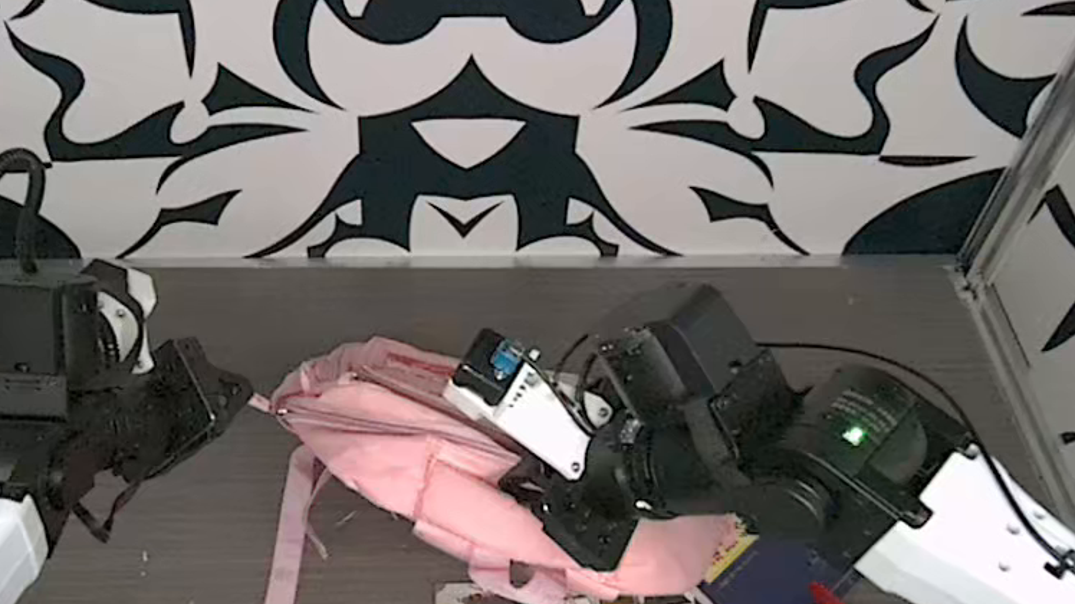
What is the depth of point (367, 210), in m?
1.233
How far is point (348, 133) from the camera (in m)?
1.161
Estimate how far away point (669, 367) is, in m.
0.529
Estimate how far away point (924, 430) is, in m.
0.487
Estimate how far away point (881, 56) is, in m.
1.095
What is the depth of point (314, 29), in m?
1.071
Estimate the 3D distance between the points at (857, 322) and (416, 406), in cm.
71.1
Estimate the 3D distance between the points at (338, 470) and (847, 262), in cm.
80.8
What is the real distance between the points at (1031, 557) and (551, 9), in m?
0.747
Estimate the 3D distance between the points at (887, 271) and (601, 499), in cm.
80.5
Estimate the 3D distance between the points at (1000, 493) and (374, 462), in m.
0.380
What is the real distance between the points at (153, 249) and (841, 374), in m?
0.932
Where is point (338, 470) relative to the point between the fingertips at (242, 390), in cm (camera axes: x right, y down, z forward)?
7.9, 5.3, -8.6
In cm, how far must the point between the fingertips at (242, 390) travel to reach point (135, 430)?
13.9
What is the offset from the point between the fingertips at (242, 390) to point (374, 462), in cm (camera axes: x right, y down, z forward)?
10.4, 4.7, -9.8
